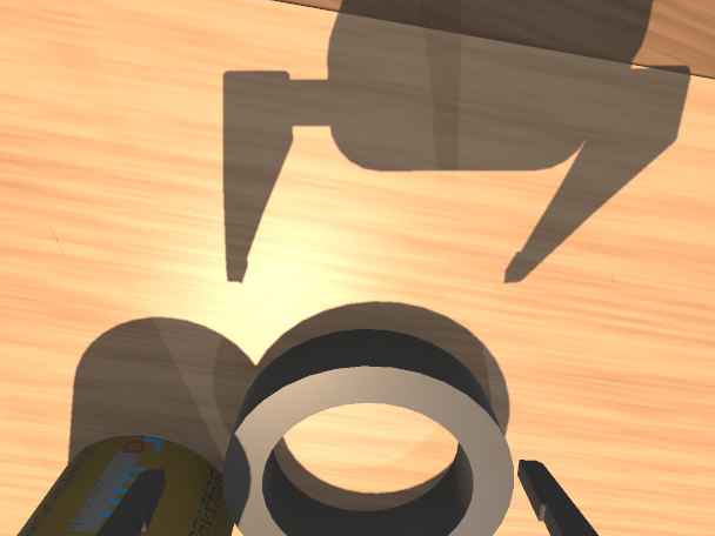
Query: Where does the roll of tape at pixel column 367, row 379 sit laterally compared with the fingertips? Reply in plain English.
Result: From here, 0.9 centimeters right.
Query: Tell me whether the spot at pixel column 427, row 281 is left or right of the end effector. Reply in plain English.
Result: Hmm, right.
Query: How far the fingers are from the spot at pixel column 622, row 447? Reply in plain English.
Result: Estimated at 13.6 centimeters.
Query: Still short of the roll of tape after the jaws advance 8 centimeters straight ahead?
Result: nope
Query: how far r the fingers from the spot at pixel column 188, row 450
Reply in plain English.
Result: The fingertips are 9.3 centimeters from the spot at pixel column 188, row 450.
